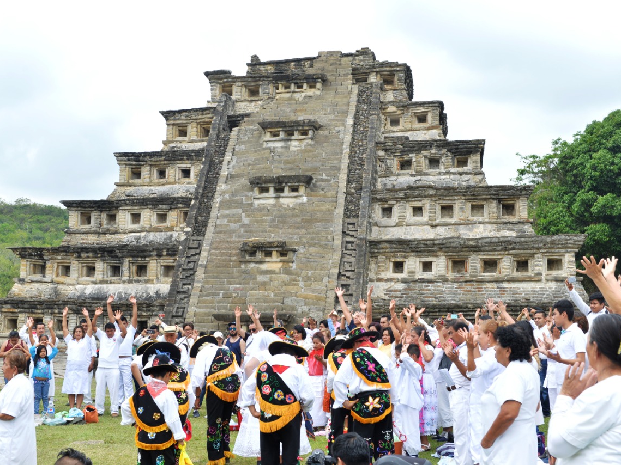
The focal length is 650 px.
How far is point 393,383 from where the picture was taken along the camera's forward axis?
27.8 feet

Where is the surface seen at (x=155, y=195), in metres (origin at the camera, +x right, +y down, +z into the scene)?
(-6.55, -1.56, 27.45)

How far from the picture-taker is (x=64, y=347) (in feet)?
79.2

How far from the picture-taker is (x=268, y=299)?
20.9 metres

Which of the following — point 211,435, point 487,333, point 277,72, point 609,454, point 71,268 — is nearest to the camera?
point 609,454

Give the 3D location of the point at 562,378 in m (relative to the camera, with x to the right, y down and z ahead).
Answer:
(3.96, 2.30, 10.35)

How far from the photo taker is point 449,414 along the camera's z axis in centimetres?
1091

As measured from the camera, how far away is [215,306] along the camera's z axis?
68.8 ft

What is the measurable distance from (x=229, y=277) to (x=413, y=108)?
1183 centimetres

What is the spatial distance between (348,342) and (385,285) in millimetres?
14501

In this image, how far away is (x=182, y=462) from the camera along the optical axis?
7.42 metres

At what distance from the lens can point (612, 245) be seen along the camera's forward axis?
30233mm

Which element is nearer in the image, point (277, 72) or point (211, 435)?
point (211, 435)

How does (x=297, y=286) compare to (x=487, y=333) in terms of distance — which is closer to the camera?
(x=487, y=333)

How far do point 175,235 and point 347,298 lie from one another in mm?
8490

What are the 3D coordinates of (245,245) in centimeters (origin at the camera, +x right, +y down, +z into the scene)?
(-221, 43, 2214)

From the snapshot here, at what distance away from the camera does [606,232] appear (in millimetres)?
29595

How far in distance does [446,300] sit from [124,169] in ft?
49.4

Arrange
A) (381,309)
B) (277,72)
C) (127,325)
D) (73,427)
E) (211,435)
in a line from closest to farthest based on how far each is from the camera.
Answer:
1. (211,435)
2. (73,427)
3. (127,325)
4. (381,309)
5. (277,72)

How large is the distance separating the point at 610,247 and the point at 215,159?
60.6 feet

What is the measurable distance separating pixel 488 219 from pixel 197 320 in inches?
426

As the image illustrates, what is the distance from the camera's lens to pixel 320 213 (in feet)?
76.3

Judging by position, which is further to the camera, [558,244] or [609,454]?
[558,244]
